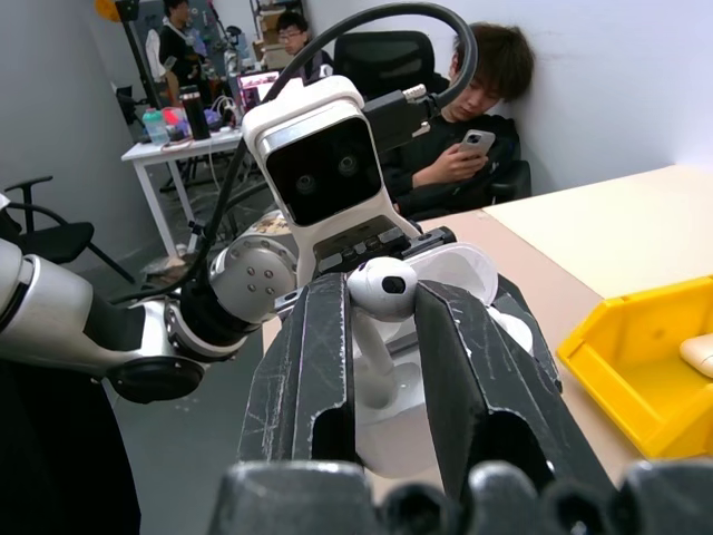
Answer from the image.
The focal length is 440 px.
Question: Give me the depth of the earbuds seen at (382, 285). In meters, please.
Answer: 0.097 metres

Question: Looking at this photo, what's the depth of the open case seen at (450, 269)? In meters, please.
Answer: 0.126 metres

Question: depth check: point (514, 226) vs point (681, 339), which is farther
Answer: point (514, 226)

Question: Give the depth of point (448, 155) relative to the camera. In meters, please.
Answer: 1.054 metres

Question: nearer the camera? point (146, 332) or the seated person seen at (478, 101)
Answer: point (146, 332)

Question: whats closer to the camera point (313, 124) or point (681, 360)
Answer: point (313, 124)

